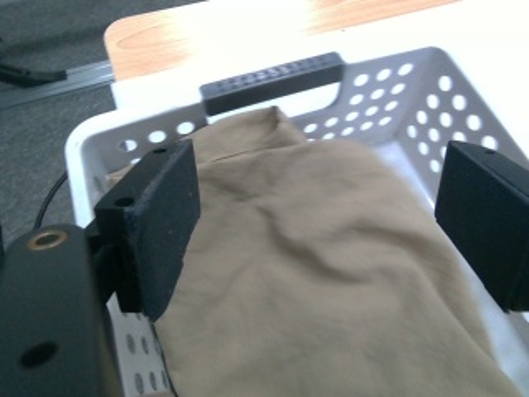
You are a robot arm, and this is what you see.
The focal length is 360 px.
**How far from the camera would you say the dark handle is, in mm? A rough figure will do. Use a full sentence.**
The camera's distance to the dark handle comes out to 183 millimetres.

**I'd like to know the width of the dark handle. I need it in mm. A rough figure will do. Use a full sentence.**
To fit around the dark handle, the fingers should spread 15 millimetres.

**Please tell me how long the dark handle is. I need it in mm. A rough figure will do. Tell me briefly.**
The length of the dark handle is about 77 millimetres.

